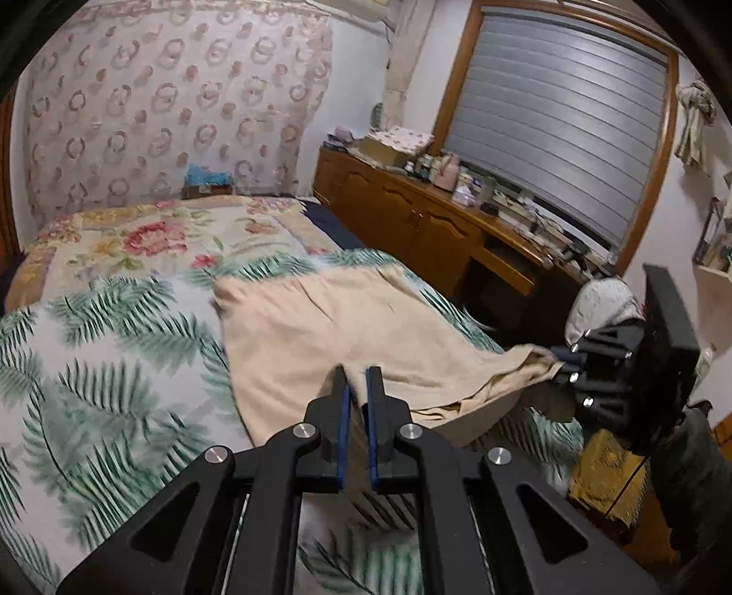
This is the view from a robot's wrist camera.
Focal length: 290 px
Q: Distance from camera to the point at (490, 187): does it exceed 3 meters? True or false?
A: false
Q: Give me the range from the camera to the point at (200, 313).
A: Somewhere near 0.27 meters.
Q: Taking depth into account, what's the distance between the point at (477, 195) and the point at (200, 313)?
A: approx 1.58 meters
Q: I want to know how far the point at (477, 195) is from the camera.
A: 1.48 meters from the camera.
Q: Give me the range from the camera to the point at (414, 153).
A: The point at (414, 153) sits about 1.70 meters away.
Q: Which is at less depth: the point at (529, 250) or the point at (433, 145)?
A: The point at (529, 250), it seems.
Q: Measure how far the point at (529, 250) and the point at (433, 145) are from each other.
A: About 1.07 meters.
